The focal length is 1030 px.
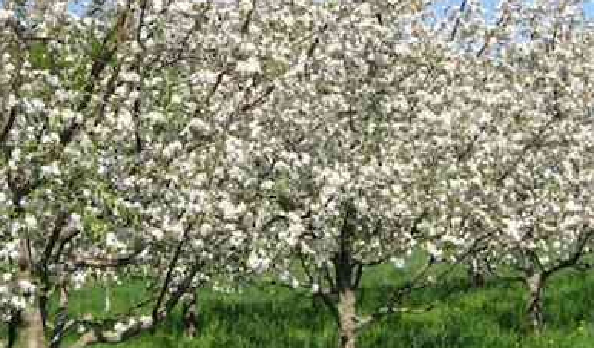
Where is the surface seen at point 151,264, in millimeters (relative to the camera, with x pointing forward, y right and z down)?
(11385, -1609, 998)

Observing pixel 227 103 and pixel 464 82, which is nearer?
pixel 227 103

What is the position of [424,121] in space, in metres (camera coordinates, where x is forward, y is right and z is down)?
(13.63, 1.70, -0.70)

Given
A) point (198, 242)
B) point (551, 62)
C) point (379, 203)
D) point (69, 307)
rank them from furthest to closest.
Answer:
point (69, 307) → point (551, 62) → point (379, 203) → point (198, 242)

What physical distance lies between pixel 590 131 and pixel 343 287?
5.53m

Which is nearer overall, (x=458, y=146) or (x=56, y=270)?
(x=56, y=270)

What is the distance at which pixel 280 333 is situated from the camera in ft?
63.4

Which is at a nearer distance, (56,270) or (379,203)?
(56,270)

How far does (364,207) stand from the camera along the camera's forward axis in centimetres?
1281

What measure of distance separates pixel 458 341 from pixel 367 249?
160 inches

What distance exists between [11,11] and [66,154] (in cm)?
139

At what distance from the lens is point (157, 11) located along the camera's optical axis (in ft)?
34.4

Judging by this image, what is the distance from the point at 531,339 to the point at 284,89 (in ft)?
27.1

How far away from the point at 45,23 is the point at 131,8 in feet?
3.12

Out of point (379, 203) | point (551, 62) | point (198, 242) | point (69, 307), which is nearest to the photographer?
point (198, 242)

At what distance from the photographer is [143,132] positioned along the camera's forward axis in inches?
400

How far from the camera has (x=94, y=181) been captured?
377 inches

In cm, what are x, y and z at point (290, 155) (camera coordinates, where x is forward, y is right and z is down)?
(1054, -6, -19)

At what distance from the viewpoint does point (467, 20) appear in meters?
16.3

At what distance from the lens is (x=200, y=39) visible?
10703 mm

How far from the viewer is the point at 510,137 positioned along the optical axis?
50.5 ft

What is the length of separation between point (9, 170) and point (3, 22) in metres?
1.45

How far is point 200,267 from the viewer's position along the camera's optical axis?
11294 mm
